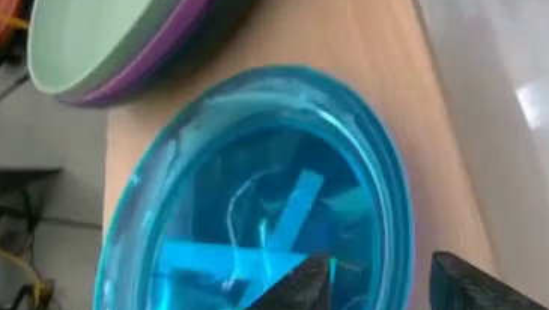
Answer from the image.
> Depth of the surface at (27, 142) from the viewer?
284 cm, roughly.
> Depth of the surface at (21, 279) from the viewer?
237 cm, roughly.
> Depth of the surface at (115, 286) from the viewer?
20 cm, roughly.
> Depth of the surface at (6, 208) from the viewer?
266 cm, roughly.
